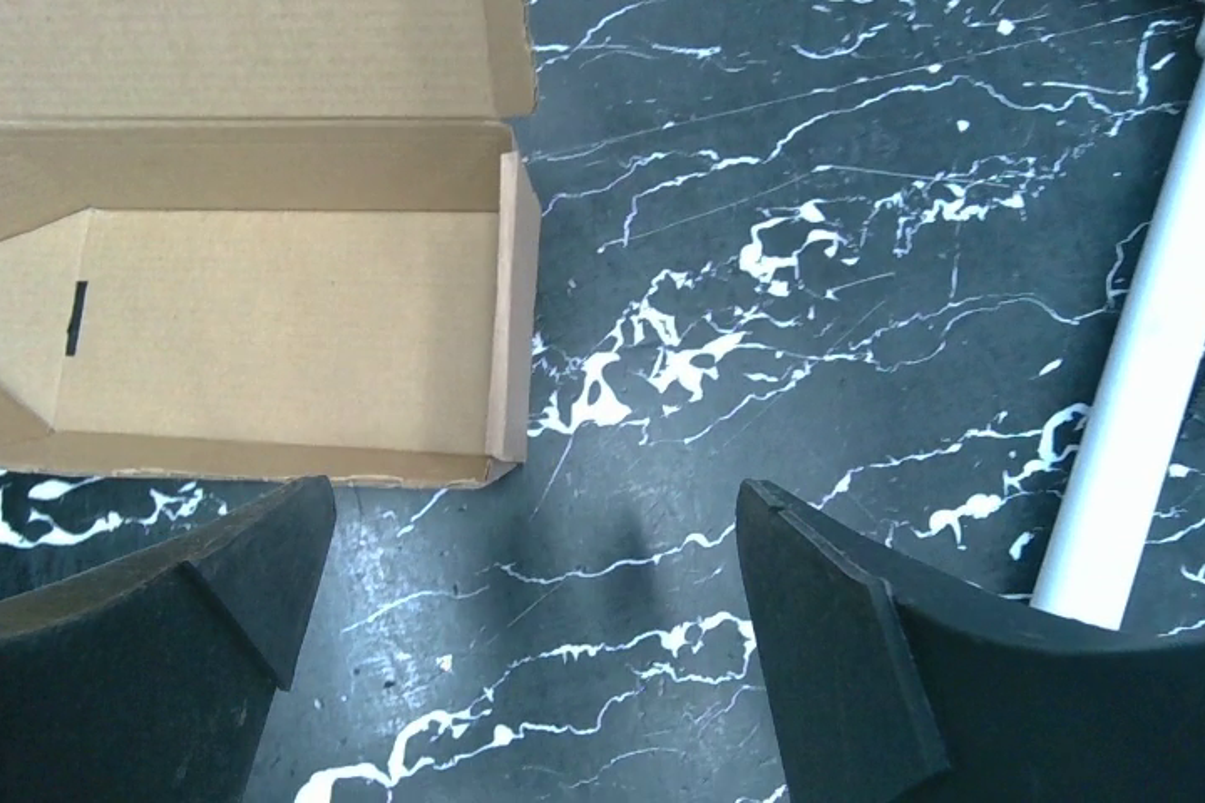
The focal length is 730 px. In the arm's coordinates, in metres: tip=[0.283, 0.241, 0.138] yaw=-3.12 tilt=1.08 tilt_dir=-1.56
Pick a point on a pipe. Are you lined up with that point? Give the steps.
Pipe: at (1158, 342)
Going straight down, the gripper lands at: (537, 523)
Offset right in the picture: about 0.219 m
Offset up in the picture: about 0.059 m
Picture right, in the arm's axes = (cos(yaw), sin(yaw)) = (cos(-3.12), sin(-3.12)) = (-1.000, -0.022)
Picture up, in the arm's axes = (-sin(yaw), cos(yaw)) = (0.022, -1.000)
Move = offset right * picture right + offset up * picture up = 0.219 * (-1.000, -0.022) + 0.059 * (0.022, -1.000) = (-0.218, -0.064) m
New position = tip + move = (0.283, 0.241) + (-0.218, -0.064) = (0.065, 0.177) m
Length of the move = sqrt((-0.218)^2 + (-0.064)^2) = 0.227 m
Lined up (within 0.02 m)? 0.227 >= 0.02, so no
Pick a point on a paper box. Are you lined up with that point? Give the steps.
Paper box: at (198, 271)
Going straight down, the gripper lands at: (537, 523)
Offset right in the picture: about -0.130 m
Offset up in the picture: about 0.097 m
Picture right, in the arm's axes = (cos(yaw), sin(yaw)) = (cos(-3.12), sin(-3.12)) = (-1.000, -0.022)
Picture up, in the arm's axes = (-sin(yaw), cos(yaw)) = (0.022, -1.000)
Move = offset right * picture right + offset up * picture up = -0.130 * (-1.000, -0.022) + 0.097 * (0.022, -1.000) = (0.132, -0.094) m
New position = tip + move = (0.283, 0.241) + (0.132, -0.094) = (0.415, 0.147) m
Length of the move = sqrt(0.132^2 + (-0.094)^2) = 0.162 m
Lined up (within 0.02 m)? 0.162 >= 0.02, so no
